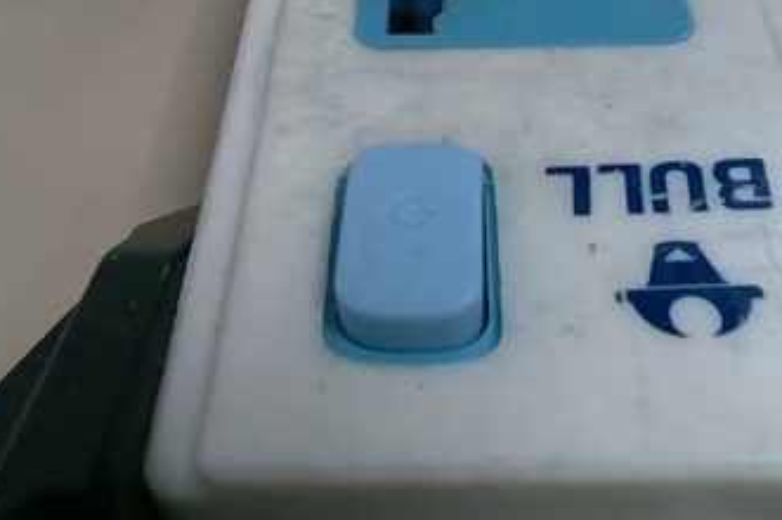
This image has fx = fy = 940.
(1) Of the left or right border of the picture, which does the power strip at pixel [556, 355] sit away from?
Options: right | left
Solution: left
(2) Turning the picture a quarter turn clockwise, is the switch at pixel [409, 254] then above or below the power strip at pixel [556, 355]?
Options: below | above
Solution: above
